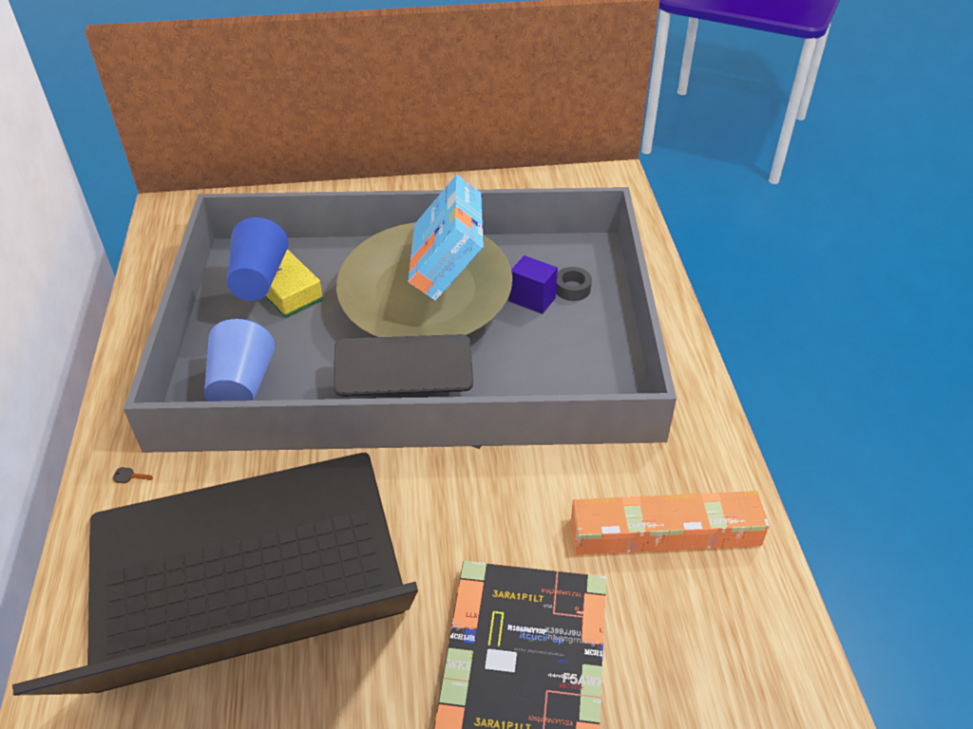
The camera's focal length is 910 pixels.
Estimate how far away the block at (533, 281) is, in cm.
117.0
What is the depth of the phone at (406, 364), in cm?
106.4
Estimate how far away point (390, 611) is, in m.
0.844
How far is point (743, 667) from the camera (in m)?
0.852
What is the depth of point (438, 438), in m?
1.028
